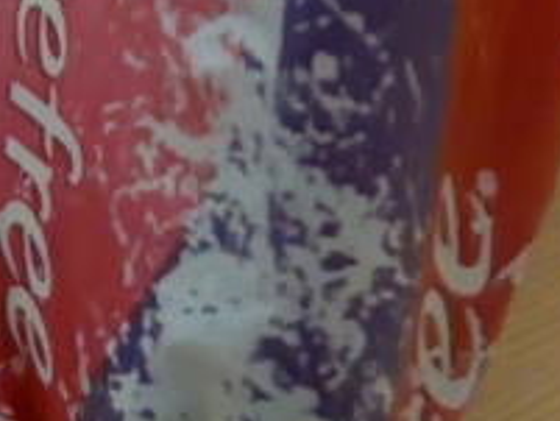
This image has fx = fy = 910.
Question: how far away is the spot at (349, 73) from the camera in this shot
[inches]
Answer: Roughly 2.3 in.

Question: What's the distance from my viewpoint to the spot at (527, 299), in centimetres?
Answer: Roughly 29.4 cm.

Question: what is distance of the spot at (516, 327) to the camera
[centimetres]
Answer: Roughly 29.3 cm.

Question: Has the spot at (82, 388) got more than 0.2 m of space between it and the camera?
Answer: Nope.

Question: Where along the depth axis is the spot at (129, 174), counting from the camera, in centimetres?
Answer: Roughly 6.3 cm.

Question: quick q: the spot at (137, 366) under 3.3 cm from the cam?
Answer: Nope.

